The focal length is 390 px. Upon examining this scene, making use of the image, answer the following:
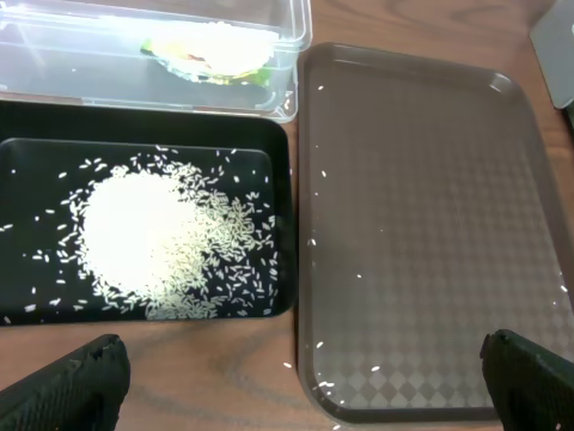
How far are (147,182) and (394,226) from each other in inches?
9.43

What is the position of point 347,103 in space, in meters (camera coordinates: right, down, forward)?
(0.069, -0.128, 0.443)

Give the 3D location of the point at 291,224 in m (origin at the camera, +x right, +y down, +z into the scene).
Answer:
(0.004, 0.008, 0.360)

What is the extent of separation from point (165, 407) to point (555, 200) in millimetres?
457

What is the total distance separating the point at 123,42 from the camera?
323mm

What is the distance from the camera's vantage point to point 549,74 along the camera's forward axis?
0.520 meters

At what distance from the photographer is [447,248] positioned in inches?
15.15

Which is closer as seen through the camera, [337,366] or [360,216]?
[337,366]

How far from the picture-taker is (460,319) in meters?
0.356

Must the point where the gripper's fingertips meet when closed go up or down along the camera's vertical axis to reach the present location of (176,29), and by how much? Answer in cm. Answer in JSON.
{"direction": "up", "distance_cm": 18.3}

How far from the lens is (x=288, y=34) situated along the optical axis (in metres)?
0.343

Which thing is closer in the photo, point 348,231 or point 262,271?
point 262,271

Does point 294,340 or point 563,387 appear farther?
point 294,340

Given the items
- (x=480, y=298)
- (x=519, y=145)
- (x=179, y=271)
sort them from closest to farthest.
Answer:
(x=179, y=271), (x=480, y=298), (x=519, y=145)

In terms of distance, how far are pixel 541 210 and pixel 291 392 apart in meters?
0.341

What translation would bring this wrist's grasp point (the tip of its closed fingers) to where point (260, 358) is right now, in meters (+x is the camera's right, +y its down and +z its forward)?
(-0.025, 0.083, 0.222)

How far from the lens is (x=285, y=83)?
0.387 metres

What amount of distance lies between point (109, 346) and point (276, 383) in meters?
0.248

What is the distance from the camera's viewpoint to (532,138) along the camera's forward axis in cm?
47.2

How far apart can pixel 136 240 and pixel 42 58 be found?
0.171 metres

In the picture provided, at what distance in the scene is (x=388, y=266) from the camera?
1.203 feet

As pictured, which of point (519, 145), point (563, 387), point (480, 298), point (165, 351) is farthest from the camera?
point (519, 145)

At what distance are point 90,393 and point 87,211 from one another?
29.3cm

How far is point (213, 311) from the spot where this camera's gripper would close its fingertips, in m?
0.242

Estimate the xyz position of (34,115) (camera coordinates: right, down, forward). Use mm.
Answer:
(-219, -87, 343)

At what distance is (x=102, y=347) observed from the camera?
0.284 feet

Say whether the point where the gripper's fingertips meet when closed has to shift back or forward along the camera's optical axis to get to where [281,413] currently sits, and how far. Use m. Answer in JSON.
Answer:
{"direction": "forward", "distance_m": 0.207}
